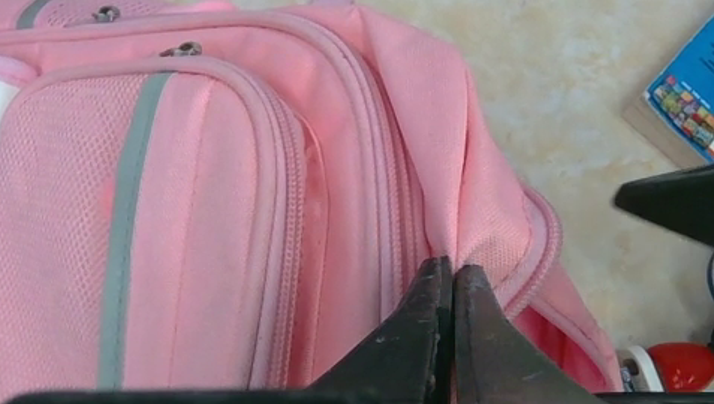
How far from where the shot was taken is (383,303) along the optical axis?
5.89 inches

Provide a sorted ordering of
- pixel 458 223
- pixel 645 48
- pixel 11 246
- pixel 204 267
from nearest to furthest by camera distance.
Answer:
pixel 458 223, pixel 204 267, pixel 11 246, pixel 645 48

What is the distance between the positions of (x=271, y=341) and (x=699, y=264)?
350 mm

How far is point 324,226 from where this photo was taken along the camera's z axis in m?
0.167

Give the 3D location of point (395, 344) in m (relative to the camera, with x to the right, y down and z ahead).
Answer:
(0.006, 0.021, 0.095)

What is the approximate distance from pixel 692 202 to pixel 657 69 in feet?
0.840

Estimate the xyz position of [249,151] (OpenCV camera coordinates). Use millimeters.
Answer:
(-26, -13, 168)

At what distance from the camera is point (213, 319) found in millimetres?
162

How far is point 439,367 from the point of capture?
0.300 ft

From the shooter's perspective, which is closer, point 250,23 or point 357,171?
point 357,171

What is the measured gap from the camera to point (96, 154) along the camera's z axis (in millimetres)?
186

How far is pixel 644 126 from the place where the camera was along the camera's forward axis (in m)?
0.433

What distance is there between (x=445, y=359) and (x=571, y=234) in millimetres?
334

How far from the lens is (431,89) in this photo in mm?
163

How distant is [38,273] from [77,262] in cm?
1.3

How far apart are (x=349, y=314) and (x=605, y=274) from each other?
29.2cm

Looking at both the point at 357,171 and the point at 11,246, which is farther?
the point at 11,246

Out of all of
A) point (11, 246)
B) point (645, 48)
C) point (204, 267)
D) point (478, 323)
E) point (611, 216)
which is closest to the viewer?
point (478, 323)

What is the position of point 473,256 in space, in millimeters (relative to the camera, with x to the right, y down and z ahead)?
(27, 12, 146)

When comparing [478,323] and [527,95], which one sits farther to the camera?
[527,95]

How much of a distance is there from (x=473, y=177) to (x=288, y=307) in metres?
0.054

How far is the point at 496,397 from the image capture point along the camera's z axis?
74mm

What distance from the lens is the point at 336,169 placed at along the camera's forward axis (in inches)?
6.60
